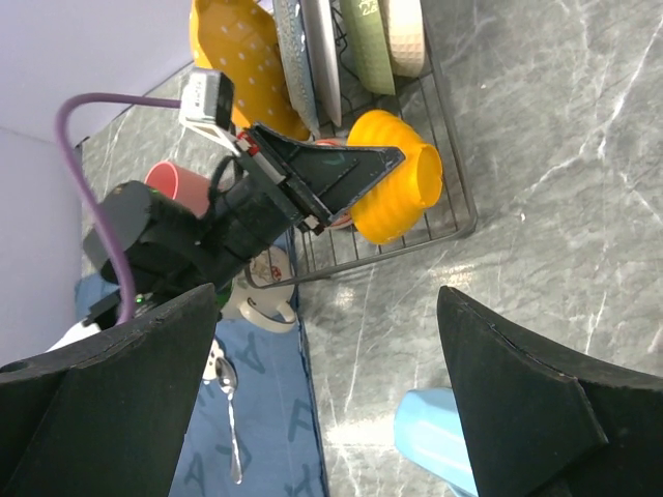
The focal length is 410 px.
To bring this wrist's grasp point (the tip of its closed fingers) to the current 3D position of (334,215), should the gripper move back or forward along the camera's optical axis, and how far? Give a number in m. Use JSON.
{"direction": "forward", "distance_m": 0.176}

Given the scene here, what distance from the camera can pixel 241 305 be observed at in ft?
1.519

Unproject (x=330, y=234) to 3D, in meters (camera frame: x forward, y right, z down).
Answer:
(0.527, -0.011, -0.015)

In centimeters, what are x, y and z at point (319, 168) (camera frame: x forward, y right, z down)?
(33.7, -1.6, -6.4)

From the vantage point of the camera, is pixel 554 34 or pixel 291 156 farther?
pixel 554 34

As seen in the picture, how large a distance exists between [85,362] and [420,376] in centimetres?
40.8

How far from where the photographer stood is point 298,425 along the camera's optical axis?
0.513 m

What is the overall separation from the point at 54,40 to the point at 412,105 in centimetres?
59.7

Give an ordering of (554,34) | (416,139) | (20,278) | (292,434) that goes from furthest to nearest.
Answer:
(20,278) → (292,434) → (554,34) → (416,139)

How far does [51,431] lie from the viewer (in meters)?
0.066

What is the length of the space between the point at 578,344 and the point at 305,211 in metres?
0.276

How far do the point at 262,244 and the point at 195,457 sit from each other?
433 mm

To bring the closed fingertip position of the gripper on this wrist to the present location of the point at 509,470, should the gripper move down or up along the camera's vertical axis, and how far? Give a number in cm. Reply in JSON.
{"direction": "down", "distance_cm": 3.0}

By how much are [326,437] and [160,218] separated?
1.147 ft

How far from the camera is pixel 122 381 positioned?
0.286ft

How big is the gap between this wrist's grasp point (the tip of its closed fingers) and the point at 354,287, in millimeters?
352

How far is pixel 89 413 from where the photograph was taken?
7.6 centimetres

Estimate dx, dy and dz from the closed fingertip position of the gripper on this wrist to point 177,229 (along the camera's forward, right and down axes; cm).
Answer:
(14.1, -11.0, -3.0)

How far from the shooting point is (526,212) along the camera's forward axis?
0.406 m

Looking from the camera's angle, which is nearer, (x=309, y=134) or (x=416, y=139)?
(x=416, y=139)

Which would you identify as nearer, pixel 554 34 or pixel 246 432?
pixel 554 34

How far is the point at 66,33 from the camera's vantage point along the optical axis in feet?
2.111

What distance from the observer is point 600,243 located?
14.56 inches

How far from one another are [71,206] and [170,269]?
2.522 feet

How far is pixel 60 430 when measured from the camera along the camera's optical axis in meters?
0.068

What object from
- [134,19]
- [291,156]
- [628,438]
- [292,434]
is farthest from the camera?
[134,19]

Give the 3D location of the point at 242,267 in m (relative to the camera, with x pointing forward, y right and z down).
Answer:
(0.353, -0.083, 0.019)
